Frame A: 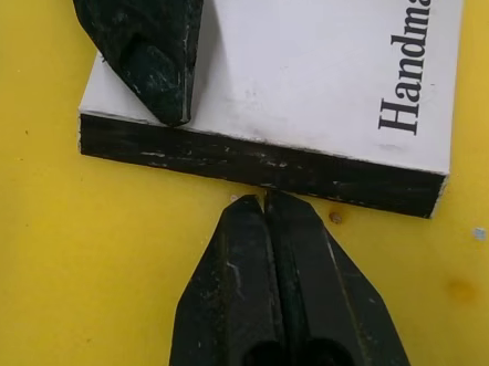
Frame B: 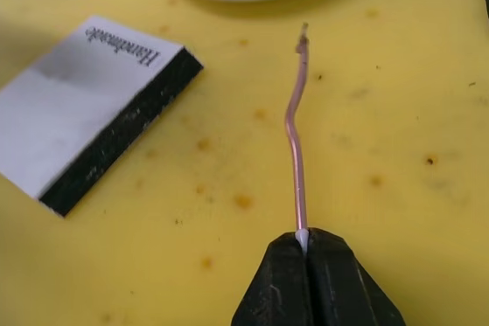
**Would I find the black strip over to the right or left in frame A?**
right

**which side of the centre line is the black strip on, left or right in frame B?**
left

